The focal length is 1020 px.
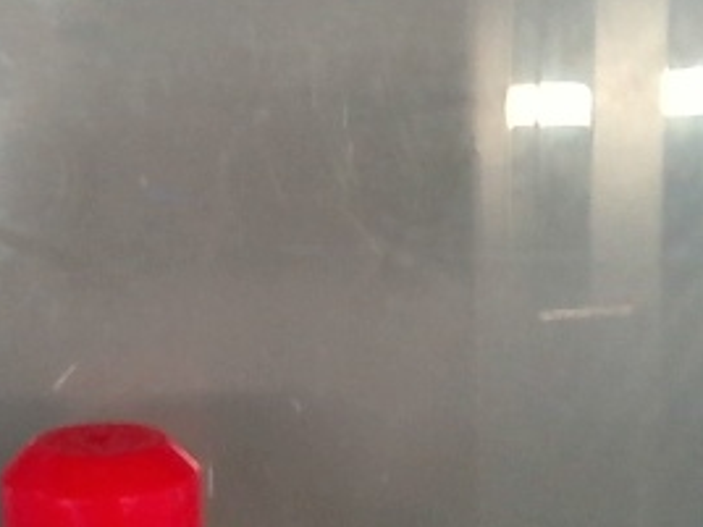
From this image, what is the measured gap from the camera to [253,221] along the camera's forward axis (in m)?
0.16

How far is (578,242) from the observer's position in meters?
0.16

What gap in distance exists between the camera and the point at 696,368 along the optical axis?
16.9cm

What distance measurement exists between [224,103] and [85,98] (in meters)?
0.02

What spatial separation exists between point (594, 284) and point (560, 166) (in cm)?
1.9

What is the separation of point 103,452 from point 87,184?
47 millimetres

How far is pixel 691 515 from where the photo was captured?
0.563 ft

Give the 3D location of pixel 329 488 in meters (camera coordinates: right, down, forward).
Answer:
(-0.004, 0.036, 0.163)

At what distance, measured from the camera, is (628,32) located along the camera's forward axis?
0.531 feet

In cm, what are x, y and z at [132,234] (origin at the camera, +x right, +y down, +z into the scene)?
(-3.4, -0.4, 15.4)

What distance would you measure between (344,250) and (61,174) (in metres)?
0.04

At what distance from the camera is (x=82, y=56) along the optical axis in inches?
5.94

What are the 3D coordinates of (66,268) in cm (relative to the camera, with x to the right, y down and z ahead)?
(-4.4, 0.1, 15.4)

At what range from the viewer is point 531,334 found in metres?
0.17

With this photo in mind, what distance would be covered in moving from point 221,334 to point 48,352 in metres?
0.03

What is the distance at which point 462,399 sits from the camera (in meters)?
0.16

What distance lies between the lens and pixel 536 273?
164 mm
